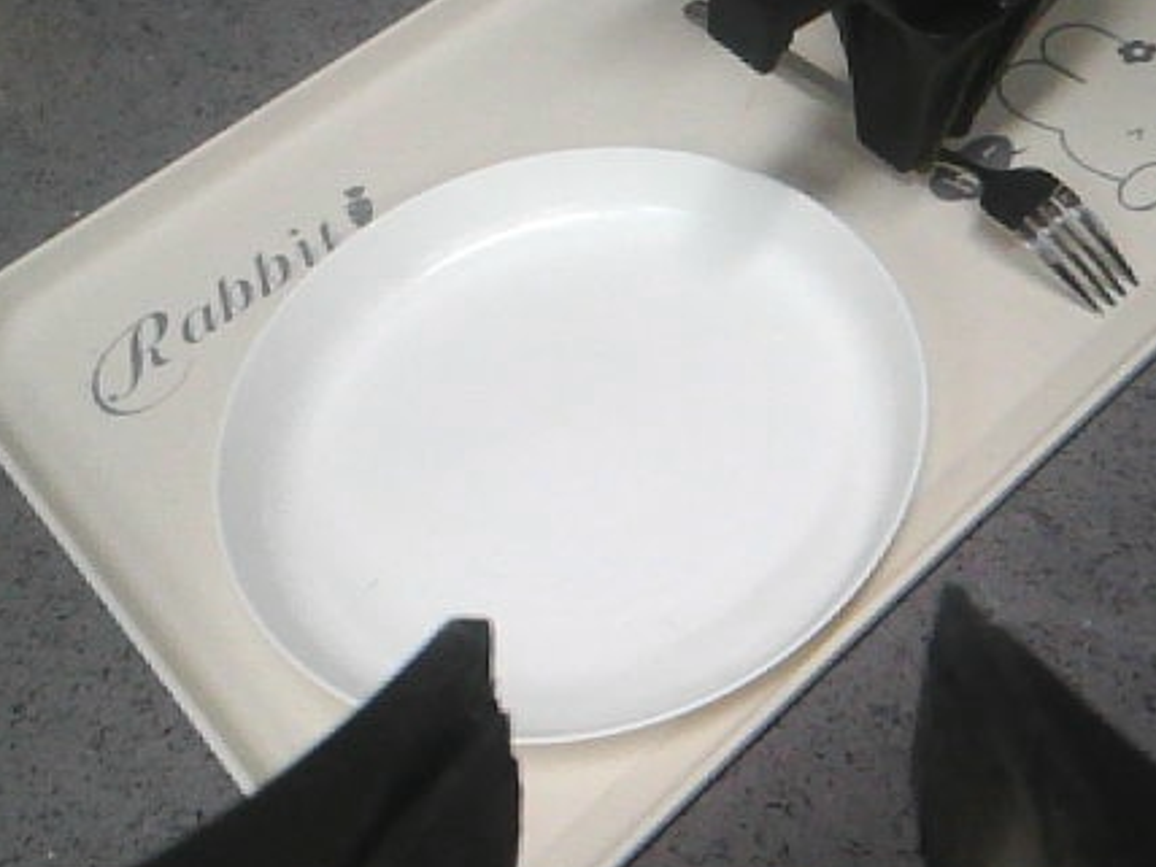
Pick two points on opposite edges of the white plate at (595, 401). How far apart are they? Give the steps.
True size ≈ 18.2 cm
Edges: (249, 358), (899, 521)
Size in the image = sqrt((899 - 249)^2 + (521 - 358)^2) = 670 px
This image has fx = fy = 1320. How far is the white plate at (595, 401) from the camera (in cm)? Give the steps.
Distance from the camera = focal length * true size / size in the image = 1320 * 18.2 / 670 = 35.9 cm
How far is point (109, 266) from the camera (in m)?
0.414
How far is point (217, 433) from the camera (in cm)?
37.4
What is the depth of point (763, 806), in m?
0.298
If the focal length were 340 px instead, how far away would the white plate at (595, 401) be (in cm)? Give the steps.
Distance from the camera = focal length * true size / size in the image = 340 * 18.2 / 670 = 9.2 cm
